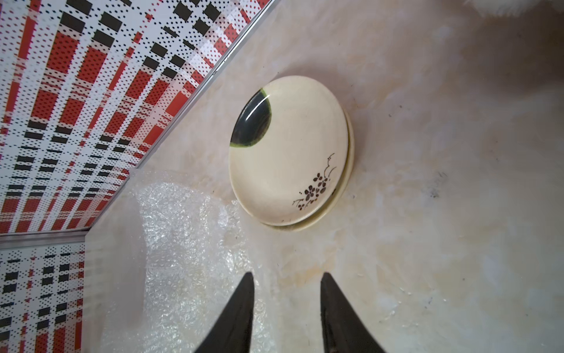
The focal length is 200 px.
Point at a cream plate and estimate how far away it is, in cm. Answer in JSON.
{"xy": [288, 148], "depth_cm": 23.6}
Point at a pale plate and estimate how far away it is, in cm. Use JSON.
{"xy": [310, 221], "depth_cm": 20.0}
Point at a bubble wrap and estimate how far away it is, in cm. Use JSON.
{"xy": [198, 262], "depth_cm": 30.5}
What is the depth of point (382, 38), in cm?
20.6
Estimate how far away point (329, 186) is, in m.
0.19
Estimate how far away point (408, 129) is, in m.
0.18
